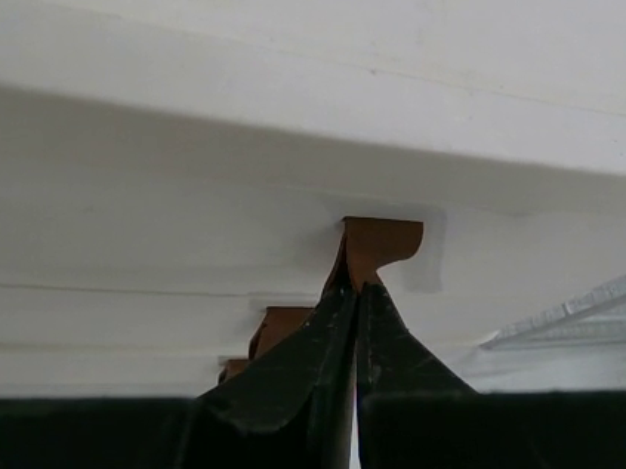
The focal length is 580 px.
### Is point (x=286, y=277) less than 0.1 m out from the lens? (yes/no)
no

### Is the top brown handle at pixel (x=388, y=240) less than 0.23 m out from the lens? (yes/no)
yes

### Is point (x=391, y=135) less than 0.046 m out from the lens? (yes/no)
no

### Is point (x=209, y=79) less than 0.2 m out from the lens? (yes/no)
yes

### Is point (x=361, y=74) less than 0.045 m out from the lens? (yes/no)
no

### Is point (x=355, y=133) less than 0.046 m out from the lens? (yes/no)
no

